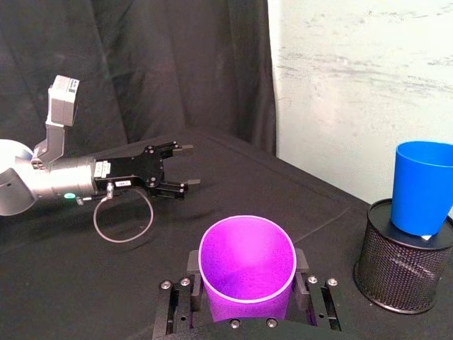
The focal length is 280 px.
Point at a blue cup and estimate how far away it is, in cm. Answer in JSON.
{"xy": [422, 201], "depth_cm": 25.6}
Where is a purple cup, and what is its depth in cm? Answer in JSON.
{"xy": [248, 253], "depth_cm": 17.1}
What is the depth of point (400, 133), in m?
0.669
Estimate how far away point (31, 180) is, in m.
0.369
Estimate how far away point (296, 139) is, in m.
1.015
